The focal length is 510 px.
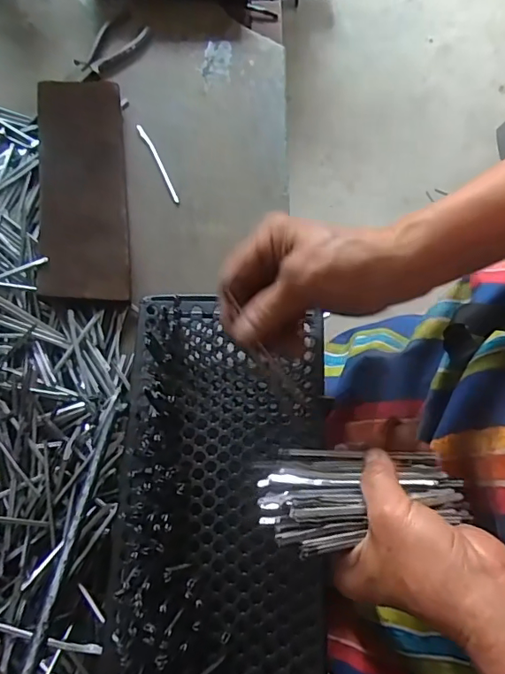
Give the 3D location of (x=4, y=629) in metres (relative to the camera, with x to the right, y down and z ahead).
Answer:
(-0.167, 0.197, 0.344)

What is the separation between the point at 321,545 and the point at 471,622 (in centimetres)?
8.3

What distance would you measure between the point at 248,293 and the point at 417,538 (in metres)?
0.17

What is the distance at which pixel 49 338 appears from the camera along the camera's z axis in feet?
1.52

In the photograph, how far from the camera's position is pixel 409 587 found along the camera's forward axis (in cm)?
25.9

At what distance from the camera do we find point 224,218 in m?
0.52

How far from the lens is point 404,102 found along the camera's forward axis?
1.22 m

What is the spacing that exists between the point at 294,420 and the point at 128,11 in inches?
21.06

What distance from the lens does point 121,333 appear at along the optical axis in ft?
1.58

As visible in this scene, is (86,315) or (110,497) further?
(86,315)

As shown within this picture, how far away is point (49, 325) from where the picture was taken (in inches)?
18.93

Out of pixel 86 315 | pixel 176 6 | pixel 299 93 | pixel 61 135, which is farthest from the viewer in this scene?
pixel 299 93

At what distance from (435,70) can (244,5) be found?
0.82m

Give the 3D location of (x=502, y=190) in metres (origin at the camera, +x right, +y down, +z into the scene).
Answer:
(0.151, -0.089, 0.305)

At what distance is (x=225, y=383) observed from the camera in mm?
385

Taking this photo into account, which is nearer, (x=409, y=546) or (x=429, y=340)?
(x=409, y=546)

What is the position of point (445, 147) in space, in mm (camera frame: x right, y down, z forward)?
(448, -441, 1171)

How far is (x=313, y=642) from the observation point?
32.8cm

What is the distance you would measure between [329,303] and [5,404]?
0.28 m

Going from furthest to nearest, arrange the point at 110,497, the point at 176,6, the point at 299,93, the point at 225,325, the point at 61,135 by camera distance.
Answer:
the point at 299,93
the point at 176,6
the point at 61,135
the point at 110,497
the point at 225,325

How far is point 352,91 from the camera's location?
120.7cm

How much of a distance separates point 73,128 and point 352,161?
75.6 centimetres
